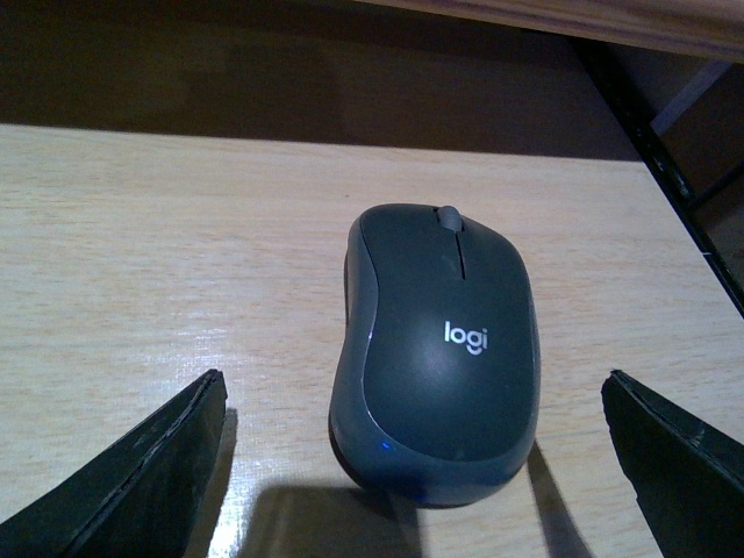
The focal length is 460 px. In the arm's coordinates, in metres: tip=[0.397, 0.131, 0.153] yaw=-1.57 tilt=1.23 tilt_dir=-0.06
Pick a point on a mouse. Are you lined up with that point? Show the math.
Mouse: at (436, 350)
Spot straight below the gripper: (402, 399)
Gap right in the image ≈ 0.008 m
Gap up in the image ≈ 0.011 m
Image right, in the arm's axes = (cos(yaw), sin(yaw)) = (cos(-1.57), sin(-1.57)) = (0.001, -1.000)
Image up, in the arm's axes = (-sin(yaw), cos(yaw)) = (1.000, 0.001)
Move = gap right × image right + gap up × image up = 0.008 × (0.001, -1.000) + 0.011 × (1.000, 0.001) = (0.011, -0.008) m
Goal = tip + move = (0.397, 0.131) + (0.011, -0.008) = (0.408, 0.123) m
Length of the move = √(0.011² + (-0.008)²) = 0.014 m
Lined up (within 0.02 m)? 0.014 < 0.02, so yes
